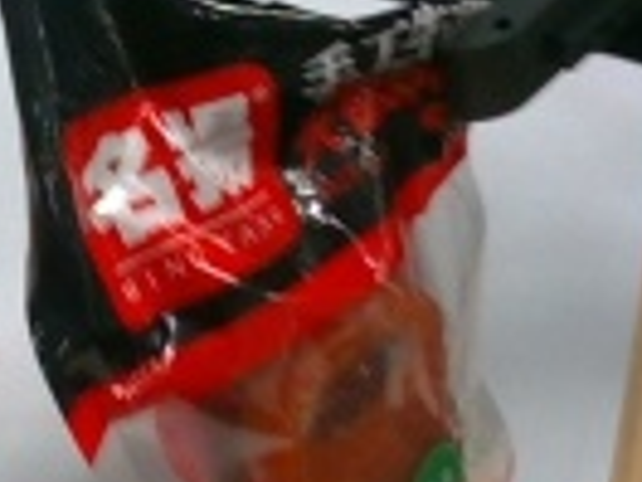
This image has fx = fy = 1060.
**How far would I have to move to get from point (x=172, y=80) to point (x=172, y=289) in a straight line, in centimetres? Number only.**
3.0

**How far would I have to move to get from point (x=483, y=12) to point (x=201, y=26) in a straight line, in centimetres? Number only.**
6.4

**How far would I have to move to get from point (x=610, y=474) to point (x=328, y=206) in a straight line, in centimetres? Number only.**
17.9

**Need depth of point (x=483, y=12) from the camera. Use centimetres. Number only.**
19.5

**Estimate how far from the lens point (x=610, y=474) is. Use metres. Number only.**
0.310

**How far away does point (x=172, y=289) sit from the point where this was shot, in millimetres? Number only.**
145

